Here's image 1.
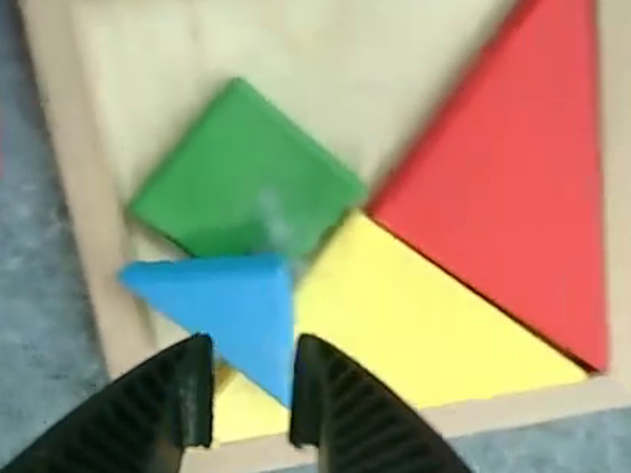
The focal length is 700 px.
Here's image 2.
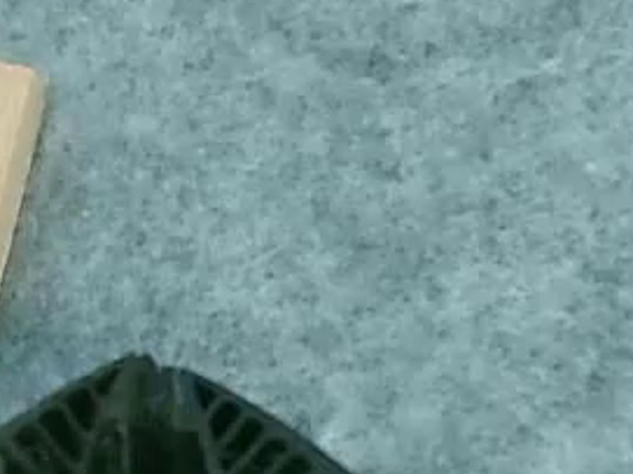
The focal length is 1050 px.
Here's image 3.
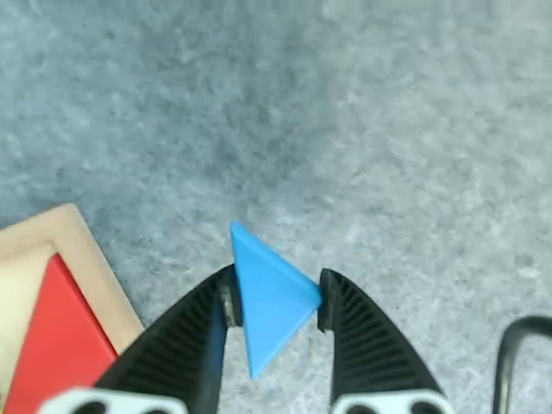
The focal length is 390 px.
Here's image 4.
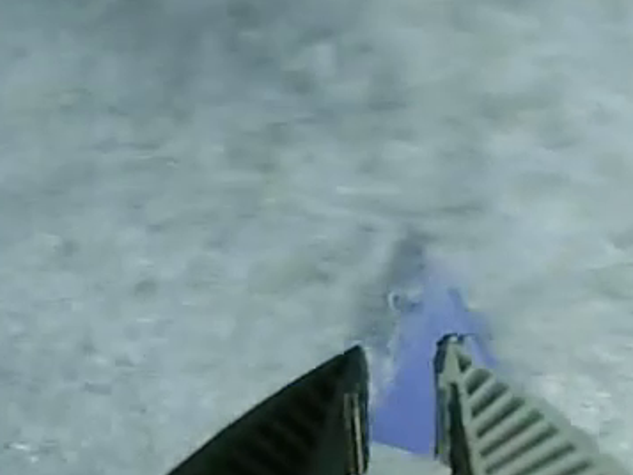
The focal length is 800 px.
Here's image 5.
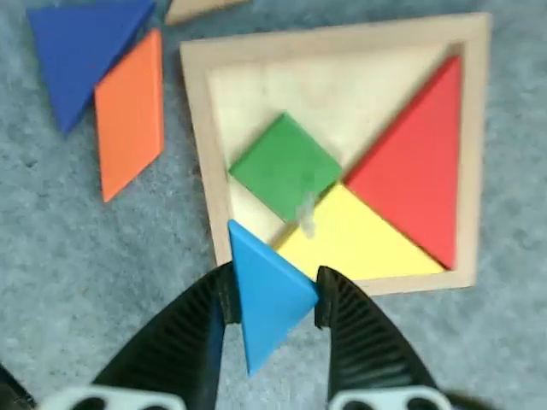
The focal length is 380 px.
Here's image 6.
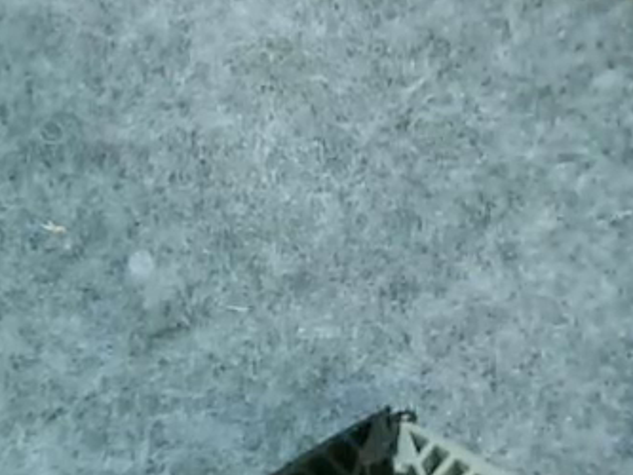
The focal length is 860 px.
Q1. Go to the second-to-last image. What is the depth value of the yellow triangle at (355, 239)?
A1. 0.176 metres.

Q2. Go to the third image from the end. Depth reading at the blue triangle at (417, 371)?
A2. 0.176 metres.

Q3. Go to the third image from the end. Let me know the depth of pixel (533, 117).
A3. 0.148 metres.

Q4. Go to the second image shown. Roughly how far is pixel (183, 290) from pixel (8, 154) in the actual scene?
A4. 0.031 metres.

